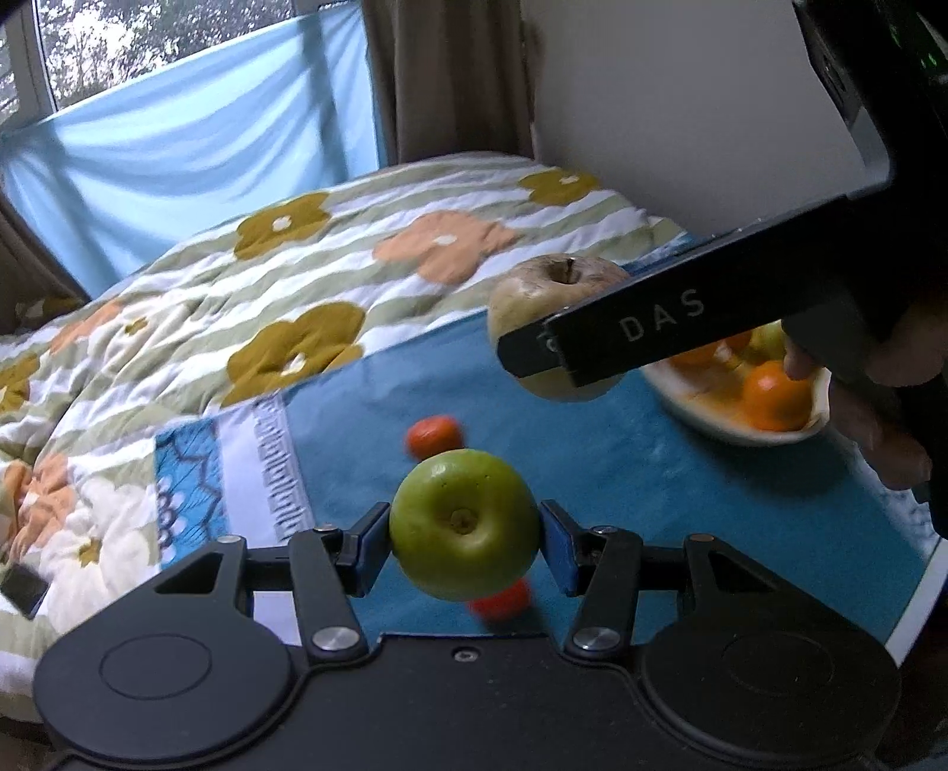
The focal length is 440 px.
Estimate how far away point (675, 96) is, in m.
0.786
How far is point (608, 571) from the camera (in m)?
0.084
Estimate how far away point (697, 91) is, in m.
0.722
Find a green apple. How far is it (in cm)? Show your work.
Pixel: (466, 518)
Opposite edges: (430, 458), (497, 592)
Apparent size = √((497 - 430)² + (592 - 458)²) = 150 px
Physical size ≈ 4.4 cm
Depth = focal length · physical size / apparent size = 440 · 4.4 / 150 = 12.9 cm
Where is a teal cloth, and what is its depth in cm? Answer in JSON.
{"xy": [614, 459], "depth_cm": 29.3}
